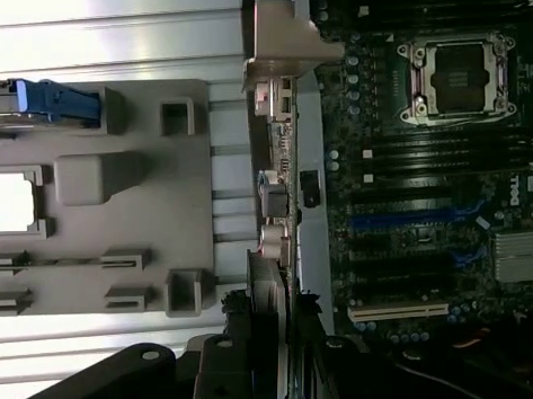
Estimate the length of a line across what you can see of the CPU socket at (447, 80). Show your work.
Physical size ≈ 8.4 cm
Edges: (411, 82), (507, 77)
Apparent size = √((507 − 411)² + (82 − 77)²) = 96 px
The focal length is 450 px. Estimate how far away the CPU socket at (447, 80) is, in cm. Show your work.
Depth = focal length × physical size ÷ apparent size = 450 × 8.4 ÷ 96 = 39.4 cm
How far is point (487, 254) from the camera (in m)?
0.39
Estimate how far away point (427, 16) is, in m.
0.37
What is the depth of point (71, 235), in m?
0.40
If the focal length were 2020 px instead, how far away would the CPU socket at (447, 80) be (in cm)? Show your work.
Depth = focal length × physical size ÷ apparent size = 2020 × 8.4 ÷ 96 = 176.8 cm
